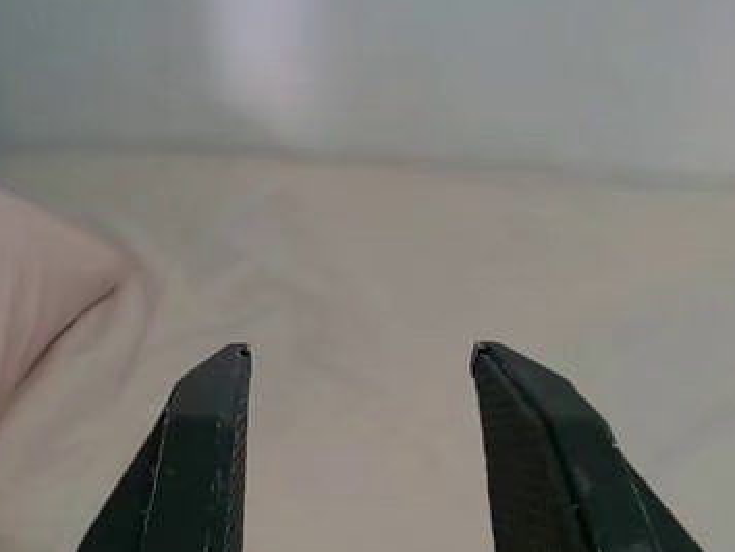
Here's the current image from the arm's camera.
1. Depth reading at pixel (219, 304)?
About 773 mm.
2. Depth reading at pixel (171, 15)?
About 918 mm.
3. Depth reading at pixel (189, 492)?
About 77 mm.
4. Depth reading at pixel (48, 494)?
About 583 mm.
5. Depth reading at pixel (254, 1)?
About 903 mm.
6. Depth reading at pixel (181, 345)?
About 726 mm.
